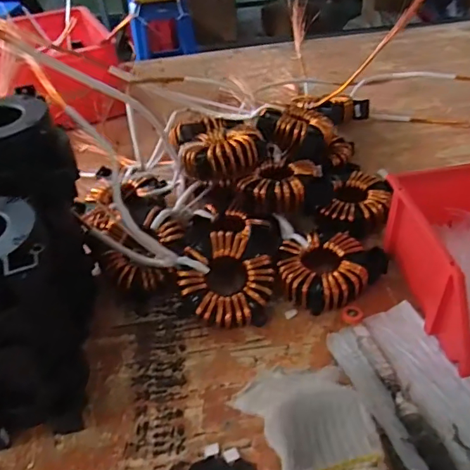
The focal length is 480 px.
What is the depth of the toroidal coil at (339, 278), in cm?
62.6
